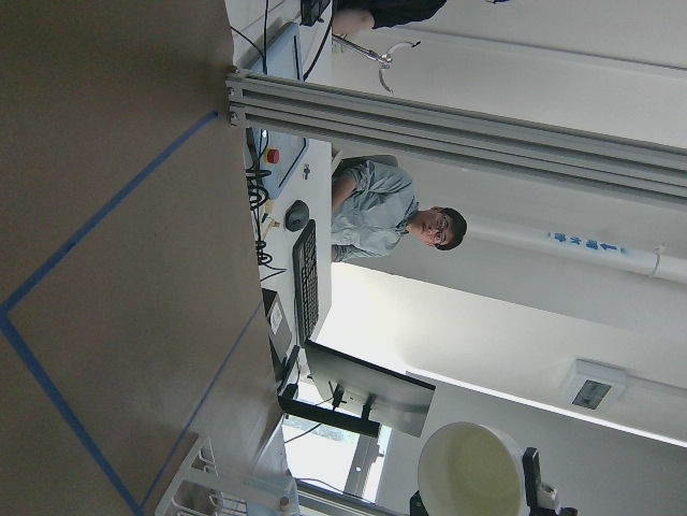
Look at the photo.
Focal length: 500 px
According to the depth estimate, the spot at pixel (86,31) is 40.3 centimeters from the camera.
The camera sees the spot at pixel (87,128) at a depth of 42.9 centimeters.
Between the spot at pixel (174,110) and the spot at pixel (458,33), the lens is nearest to the spot at pixel (174,110).
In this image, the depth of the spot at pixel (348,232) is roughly 218.9 centimeters.
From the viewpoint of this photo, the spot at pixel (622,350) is 241.4 centimeters away.
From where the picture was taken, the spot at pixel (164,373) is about 64.9 centimeters away.
